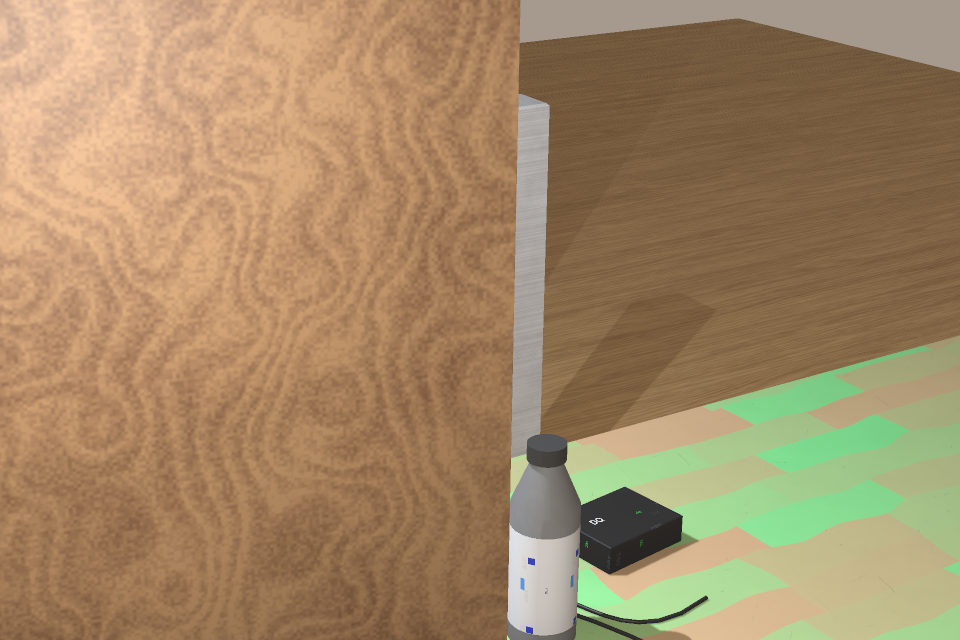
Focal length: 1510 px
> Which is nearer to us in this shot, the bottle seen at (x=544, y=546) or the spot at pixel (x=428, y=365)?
The spot at pixel (x=428, y=365)
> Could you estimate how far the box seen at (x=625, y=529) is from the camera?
1.27 m
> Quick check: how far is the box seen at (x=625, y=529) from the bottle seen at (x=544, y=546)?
0.17 m
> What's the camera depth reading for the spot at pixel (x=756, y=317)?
3.48 m
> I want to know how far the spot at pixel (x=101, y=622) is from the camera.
0.74 m
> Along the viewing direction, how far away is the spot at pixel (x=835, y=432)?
1.51 m
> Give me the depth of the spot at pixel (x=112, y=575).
0.74 m
